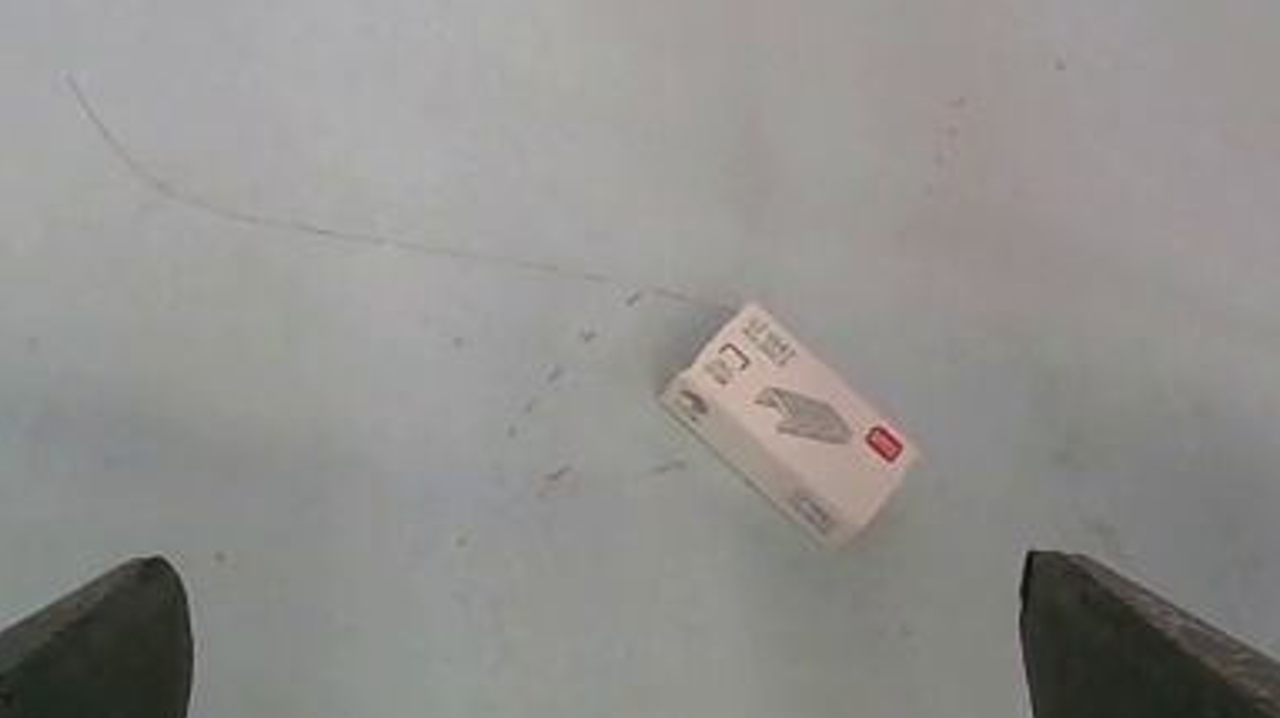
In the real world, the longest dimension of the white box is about 52 mm.
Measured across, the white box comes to 33 mm.
